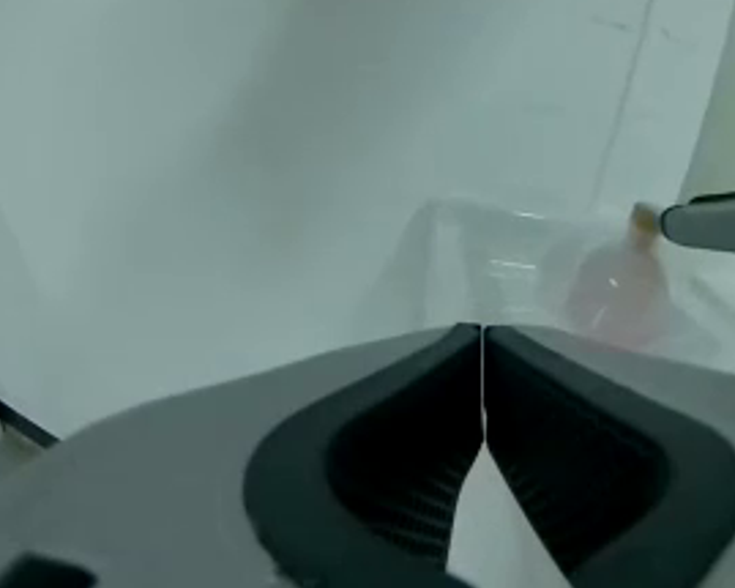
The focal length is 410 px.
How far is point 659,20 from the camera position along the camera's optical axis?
0.256m

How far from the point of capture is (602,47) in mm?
283

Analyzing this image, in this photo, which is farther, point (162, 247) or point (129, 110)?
point (162, 247)

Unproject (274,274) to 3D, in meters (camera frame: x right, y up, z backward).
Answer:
(-0.102, 0.019, -0.477)

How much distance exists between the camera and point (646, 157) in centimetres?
32.9

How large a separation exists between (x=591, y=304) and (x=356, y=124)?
264mm

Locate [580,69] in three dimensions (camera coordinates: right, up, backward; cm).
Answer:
(19.0, 19.4, -29.8)

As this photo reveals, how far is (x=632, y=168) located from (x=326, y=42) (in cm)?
32.7

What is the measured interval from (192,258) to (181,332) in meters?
0.115

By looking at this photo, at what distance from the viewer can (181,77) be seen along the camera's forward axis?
0.384m

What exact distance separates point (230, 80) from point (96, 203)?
251 millimetres

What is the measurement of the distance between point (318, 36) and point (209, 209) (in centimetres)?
22.2

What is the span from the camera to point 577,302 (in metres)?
0.316

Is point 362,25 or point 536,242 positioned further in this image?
point 536,242

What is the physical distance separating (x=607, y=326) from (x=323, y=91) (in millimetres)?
324

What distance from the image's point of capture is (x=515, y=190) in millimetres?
373

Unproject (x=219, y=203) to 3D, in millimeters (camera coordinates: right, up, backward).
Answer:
(-160, 88, -448)

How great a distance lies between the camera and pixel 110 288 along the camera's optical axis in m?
0.556

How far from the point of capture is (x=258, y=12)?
1.093 feet

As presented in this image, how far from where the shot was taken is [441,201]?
39.4cm

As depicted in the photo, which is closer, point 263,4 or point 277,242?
point 263,4
